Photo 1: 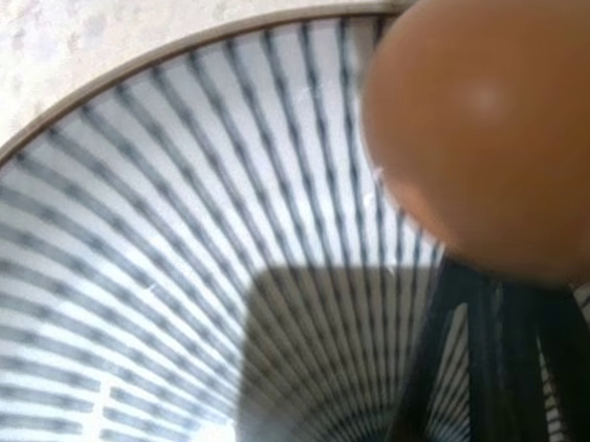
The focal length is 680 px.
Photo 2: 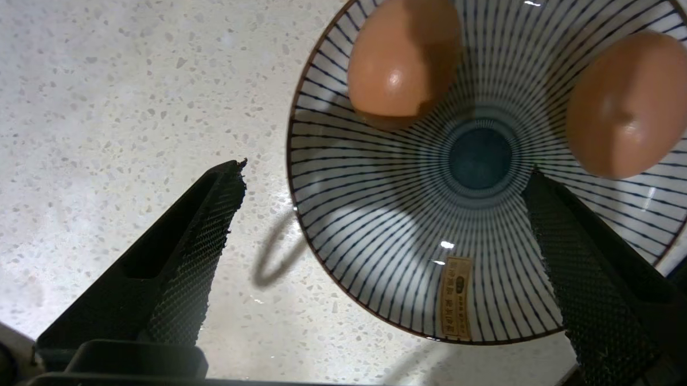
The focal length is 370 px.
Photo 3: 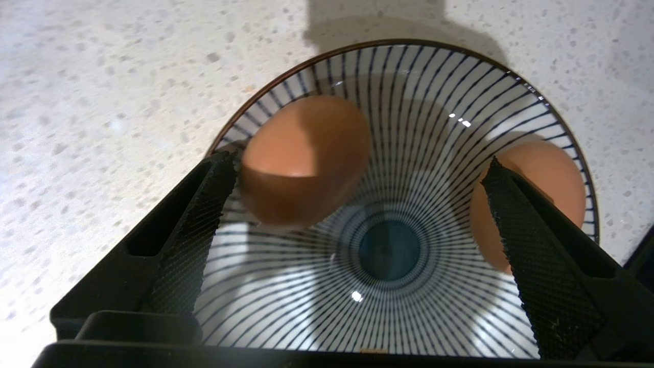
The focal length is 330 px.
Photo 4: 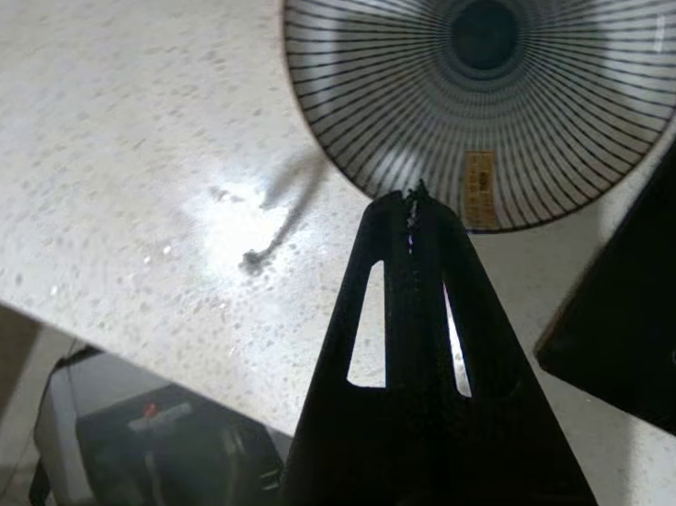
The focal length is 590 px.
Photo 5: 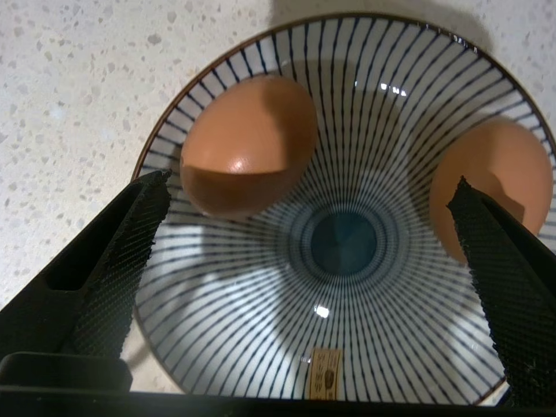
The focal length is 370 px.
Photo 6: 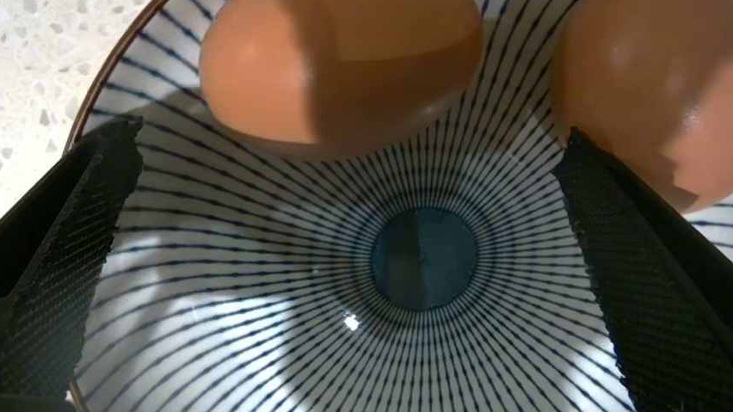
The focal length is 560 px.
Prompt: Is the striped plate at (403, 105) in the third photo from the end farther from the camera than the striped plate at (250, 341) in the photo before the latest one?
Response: Yes

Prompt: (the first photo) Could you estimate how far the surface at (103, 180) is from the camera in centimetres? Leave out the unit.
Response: 13.5

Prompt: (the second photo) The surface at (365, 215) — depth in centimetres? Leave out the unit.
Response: 19.5

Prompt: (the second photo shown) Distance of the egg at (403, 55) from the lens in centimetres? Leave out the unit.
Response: 14.0

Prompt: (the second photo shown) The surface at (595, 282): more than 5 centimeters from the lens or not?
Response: Yes

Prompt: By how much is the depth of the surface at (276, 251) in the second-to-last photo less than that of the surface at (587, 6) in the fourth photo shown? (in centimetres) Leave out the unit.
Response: 9.1

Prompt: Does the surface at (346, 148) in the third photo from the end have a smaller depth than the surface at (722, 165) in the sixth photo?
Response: No

